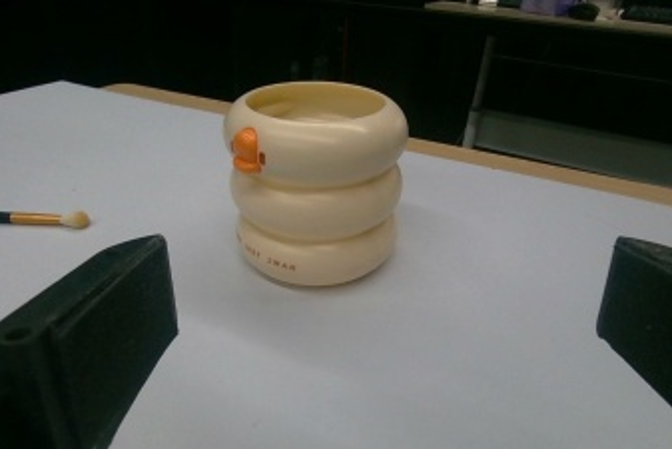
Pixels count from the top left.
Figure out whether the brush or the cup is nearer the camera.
The cup.

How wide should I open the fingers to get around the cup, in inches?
3.8 in.

